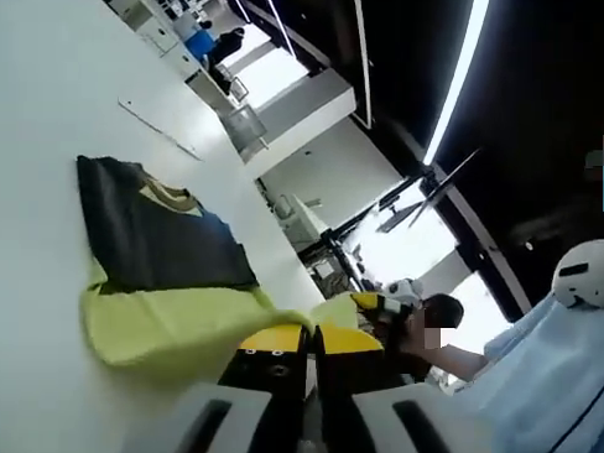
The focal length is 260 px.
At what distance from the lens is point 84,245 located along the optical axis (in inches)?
6.93

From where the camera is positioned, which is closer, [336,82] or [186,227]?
[186,227]

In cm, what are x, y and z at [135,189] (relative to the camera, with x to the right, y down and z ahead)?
(-21.7, -4.5, 28.8)

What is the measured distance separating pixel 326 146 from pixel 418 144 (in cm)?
202.6

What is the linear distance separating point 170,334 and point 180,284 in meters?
0.074

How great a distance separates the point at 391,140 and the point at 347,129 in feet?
3.471

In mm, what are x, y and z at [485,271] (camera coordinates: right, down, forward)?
(3496, 911, 4028)

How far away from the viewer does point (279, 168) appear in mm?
5310

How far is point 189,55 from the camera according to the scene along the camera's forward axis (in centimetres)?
185.3

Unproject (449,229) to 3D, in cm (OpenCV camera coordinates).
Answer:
(286.0, 8.8, 447.6)

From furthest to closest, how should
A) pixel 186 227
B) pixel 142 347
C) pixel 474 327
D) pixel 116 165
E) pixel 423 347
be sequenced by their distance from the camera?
pixel 474 327 → pixel 423 347 → pixel 186 227 → pixel 116 165 → pixel 142 347

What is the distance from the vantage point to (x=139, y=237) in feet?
0.834

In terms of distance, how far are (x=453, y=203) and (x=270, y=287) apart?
439.2cm

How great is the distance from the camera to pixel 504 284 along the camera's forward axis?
11.696 ft

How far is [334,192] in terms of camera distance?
512.2cm

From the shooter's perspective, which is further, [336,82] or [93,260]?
[336,82]

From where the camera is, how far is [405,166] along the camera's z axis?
4.837 meters

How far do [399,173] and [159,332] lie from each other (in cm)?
538.3

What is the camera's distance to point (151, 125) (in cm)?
44.7

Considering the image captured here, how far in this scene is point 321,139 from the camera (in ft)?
17.419

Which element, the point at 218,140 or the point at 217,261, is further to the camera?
the point at 218,140

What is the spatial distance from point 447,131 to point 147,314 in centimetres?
342.7

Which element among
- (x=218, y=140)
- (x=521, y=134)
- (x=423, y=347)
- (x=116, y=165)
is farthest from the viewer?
(x=521, y=134)
